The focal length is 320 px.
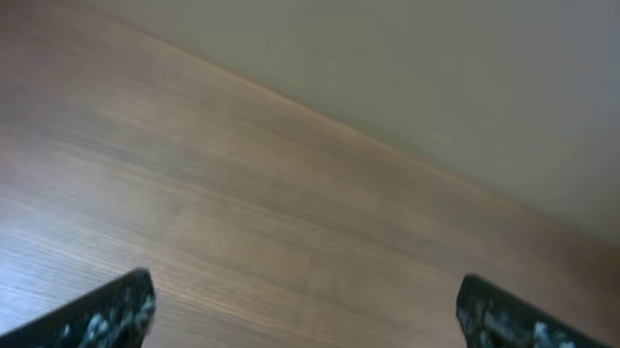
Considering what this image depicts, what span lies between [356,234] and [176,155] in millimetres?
261

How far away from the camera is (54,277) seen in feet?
0.89

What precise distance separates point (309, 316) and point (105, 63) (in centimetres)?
44.7

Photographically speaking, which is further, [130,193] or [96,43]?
[96,43]

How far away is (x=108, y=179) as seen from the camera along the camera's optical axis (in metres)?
0.35

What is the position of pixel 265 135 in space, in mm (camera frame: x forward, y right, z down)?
(493, -70, -61)

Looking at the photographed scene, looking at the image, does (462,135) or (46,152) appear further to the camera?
(462,135)

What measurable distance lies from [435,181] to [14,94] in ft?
2.09

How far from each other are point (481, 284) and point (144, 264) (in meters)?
0.31

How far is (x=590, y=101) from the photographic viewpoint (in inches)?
19.96

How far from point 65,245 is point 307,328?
0.25 meters

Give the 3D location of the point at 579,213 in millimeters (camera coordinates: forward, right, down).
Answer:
(672, 580, 86)

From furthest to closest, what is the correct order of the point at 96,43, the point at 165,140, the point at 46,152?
the point at 96,43 > the point at 165,140 > the point at 46,152

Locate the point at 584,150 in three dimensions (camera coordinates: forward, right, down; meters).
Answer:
(0.567, 0.498, -0.042)

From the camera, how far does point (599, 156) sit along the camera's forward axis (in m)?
0.57

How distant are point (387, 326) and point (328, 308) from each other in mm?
76

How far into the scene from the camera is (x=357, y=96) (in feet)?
1.85

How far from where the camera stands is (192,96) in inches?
19.04

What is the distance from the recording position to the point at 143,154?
0.39 metres

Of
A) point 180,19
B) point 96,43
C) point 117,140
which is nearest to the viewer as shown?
point 117,140

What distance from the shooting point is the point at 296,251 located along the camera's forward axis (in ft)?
1.26

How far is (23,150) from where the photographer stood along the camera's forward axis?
0.33 metres
